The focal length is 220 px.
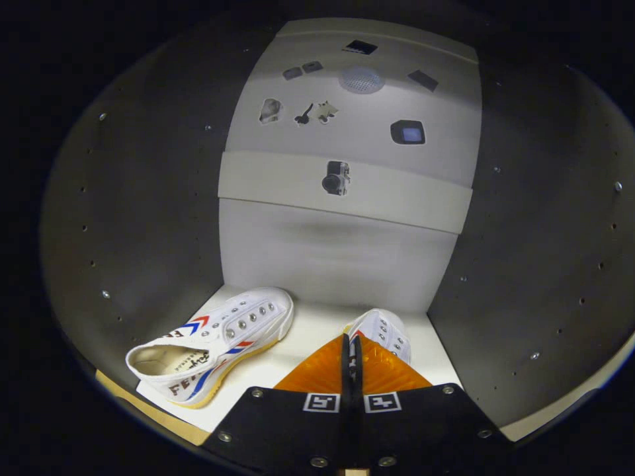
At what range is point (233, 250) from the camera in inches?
12.18

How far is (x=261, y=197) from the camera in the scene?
0.899ft

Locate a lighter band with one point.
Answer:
(281,181)

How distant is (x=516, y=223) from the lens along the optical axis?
13.5 centimetres

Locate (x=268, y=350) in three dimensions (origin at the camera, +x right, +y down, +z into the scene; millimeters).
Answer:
(-61, 143, 211)

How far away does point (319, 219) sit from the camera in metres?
0.272

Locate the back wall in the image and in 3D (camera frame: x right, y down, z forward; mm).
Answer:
(334, 255), at (22, 27, 286)

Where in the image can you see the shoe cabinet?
(122,217)

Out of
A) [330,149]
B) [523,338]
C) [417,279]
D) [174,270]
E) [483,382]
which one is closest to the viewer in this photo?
[523,338]

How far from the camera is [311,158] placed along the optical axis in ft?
0.823

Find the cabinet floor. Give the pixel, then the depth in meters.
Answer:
(314, 330), 0.256 meters

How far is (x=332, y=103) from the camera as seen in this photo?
8.99 inches

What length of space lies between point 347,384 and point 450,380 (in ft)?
0.627

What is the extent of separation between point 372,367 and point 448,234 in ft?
0.758

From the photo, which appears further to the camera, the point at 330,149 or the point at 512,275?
the point at 330,149

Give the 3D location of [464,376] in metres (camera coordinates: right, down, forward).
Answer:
(0.151, 0.174, 0.146)

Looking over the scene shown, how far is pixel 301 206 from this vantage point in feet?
0.887

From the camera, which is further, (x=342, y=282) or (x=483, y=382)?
(x=342, y=282)

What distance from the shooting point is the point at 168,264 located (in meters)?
0.200

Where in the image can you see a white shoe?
(383, 330)

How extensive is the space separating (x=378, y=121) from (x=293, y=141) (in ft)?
0.360

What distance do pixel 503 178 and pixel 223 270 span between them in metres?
0.409
